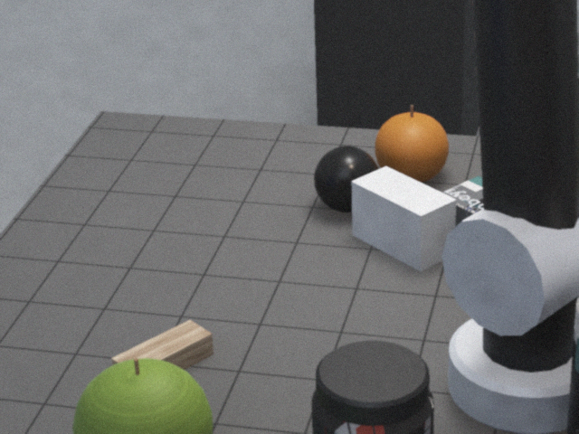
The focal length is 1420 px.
camera depth of the point at 481,355 ... 35.0 in
camera depth of the block near 402,217 ... 41.1 in
the ball near 341,175 compared to the jar near 373,391, nearer ... the jar
the ball near 341,175 / the jar near 373,391 distance ... 15.6 in
